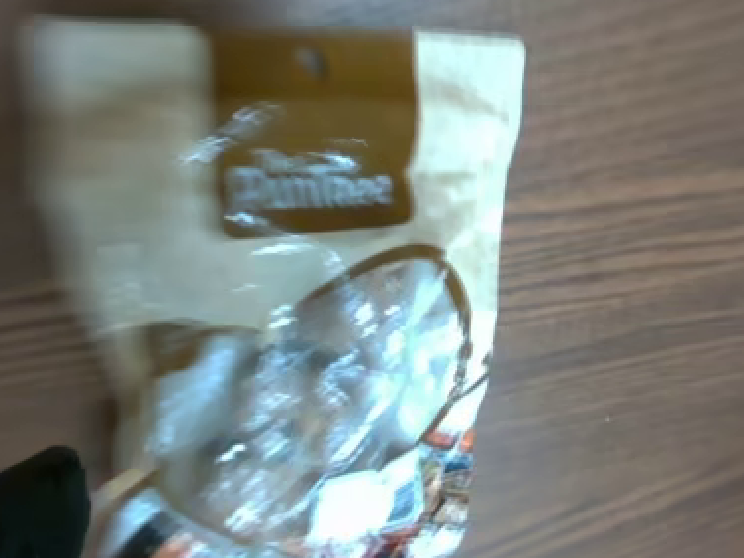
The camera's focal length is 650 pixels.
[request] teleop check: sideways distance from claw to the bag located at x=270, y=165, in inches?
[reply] 1.8 in left.
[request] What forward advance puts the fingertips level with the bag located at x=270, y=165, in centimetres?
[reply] 12.0 cm.
